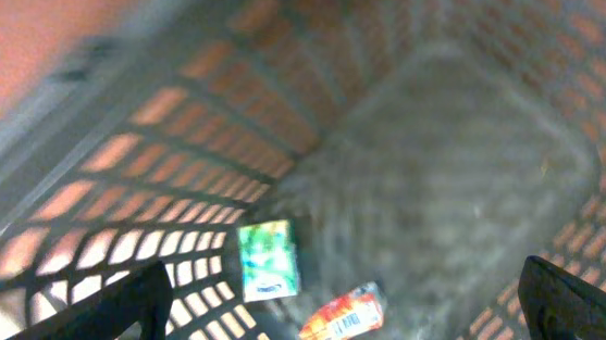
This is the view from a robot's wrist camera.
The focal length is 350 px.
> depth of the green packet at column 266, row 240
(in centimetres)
34.5 cm
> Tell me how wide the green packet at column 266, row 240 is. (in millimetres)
54 mm
